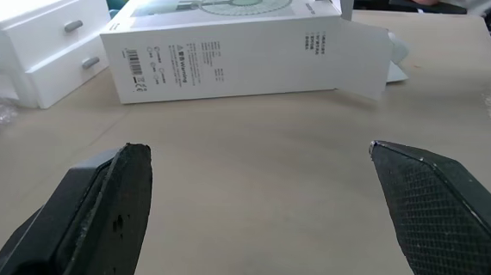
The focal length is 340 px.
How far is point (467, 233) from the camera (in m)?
0.062
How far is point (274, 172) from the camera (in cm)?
27.5
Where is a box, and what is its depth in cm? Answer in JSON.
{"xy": [279, 38], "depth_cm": 35.2}
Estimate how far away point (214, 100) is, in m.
0.380
